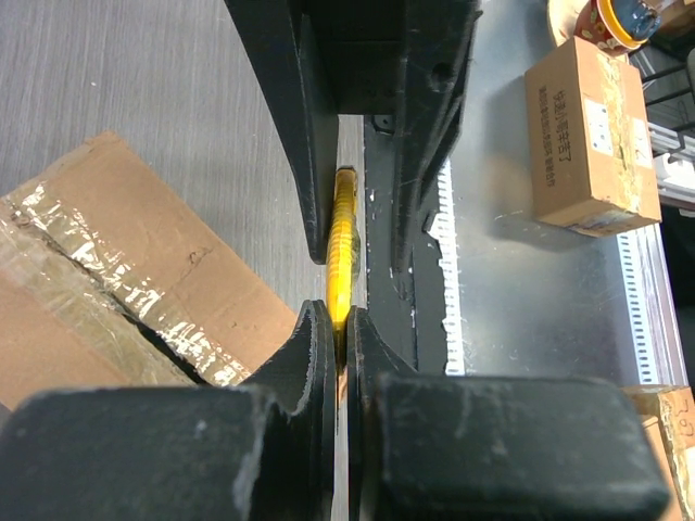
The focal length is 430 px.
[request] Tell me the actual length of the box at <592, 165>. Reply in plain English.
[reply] My estimate is 28.7 centimetres.
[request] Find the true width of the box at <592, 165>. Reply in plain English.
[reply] About 16.8 centimetres.
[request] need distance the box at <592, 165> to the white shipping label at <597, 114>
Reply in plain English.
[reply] Looks like 8.8 centimetres.
